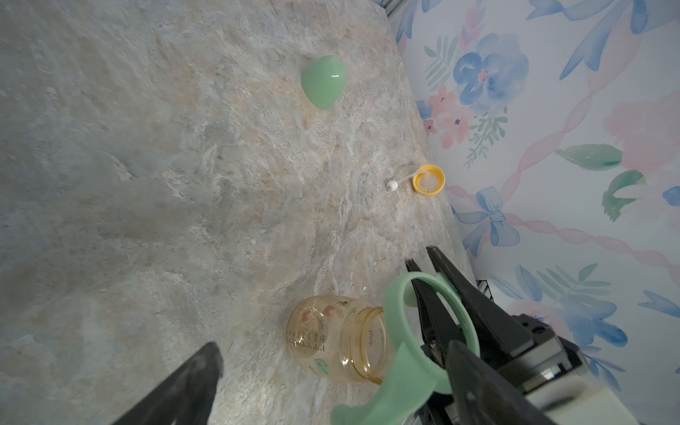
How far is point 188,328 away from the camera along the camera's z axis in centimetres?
19.9

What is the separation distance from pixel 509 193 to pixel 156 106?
66.9 centimetres

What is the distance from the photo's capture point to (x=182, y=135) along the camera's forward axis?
0.753 ft

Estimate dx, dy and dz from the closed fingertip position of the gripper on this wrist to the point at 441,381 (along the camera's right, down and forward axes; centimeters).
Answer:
(5.3, 2.7, 2.4)

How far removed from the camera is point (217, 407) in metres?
0.200

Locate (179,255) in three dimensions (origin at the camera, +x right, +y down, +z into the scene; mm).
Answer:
(-135, 32, 207)

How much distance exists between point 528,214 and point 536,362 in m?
0.513

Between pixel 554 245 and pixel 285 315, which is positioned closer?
pixel 285 315

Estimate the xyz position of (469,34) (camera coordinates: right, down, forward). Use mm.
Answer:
(306, -387, 541)

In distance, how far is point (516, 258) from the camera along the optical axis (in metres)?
0.570

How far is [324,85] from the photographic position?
1.106ft

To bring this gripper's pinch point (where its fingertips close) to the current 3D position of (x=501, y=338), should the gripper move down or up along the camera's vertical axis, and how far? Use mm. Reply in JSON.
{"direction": "down", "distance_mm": 23}

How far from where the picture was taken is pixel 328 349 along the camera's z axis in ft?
0.637

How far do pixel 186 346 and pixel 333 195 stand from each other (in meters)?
0.228

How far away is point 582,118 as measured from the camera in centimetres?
45.3

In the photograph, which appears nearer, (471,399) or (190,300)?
(471,399)

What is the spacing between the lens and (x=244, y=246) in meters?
0.245

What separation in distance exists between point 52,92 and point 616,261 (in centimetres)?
80.9

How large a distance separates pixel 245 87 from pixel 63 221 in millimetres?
208

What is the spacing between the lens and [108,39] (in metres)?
0.208

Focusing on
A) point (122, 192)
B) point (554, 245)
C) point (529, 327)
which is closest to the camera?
point (529, 327)

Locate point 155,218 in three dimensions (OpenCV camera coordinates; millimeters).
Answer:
(-153, 2, 202)

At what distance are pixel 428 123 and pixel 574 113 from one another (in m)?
0.285

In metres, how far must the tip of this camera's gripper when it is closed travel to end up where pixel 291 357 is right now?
0.185

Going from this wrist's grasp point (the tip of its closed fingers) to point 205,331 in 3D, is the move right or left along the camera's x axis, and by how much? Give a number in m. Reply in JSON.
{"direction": "left", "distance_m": 0.113}

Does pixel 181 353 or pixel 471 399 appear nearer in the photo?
pixel 471 399

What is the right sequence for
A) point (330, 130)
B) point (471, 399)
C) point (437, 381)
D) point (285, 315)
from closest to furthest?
point (471, 399), point (437, 381), point (285, 315), point (330, 130)
